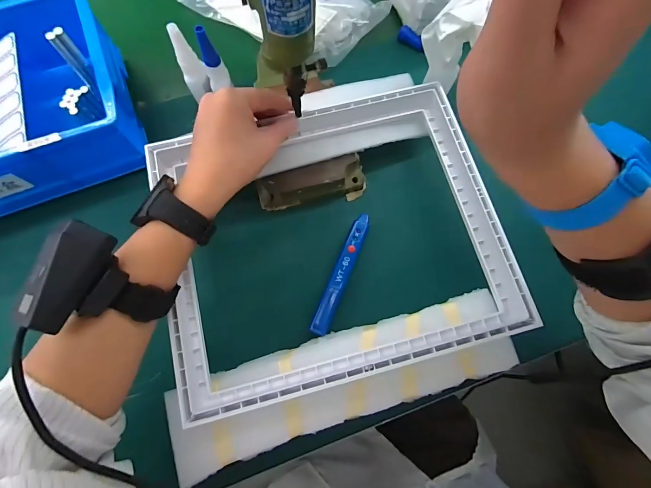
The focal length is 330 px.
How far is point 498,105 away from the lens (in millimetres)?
129

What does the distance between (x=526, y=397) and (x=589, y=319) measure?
47.9 cm

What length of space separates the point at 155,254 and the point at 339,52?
33.9 centimetres

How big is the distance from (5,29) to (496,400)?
3.112ft

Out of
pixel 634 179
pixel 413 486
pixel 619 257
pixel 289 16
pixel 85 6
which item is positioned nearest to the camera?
pixel 634 179

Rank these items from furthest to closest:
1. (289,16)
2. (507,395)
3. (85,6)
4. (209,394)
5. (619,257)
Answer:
(507,395)
(85,6)
(209,394)
(289,16)
(619,257)

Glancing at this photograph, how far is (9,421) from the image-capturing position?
195 mm

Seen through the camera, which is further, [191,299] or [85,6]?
[85,6]

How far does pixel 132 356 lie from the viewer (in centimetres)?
25.1

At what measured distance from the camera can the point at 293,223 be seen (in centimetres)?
40.5

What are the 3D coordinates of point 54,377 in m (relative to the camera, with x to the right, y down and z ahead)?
(-0.175, 0.087, 0.212)

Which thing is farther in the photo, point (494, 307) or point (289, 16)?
point (494, 307)

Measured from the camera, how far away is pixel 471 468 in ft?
1.64

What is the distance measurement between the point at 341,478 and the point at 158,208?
41.1cm

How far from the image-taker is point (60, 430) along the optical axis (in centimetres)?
20.8

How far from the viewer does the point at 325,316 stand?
344mm

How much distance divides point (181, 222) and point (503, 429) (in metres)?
0.74

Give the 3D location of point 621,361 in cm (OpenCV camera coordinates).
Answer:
(23.4, 9.3, 25.9)

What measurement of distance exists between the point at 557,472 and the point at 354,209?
61.8 centimetres

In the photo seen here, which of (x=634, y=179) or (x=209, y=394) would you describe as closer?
(x=634, y=179)

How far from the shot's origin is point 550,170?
0.17m

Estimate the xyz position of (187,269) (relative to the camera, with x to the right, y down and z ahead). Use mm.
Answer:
(-135, 25, 321)

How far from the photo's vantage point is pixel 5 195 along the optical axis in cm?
35.4
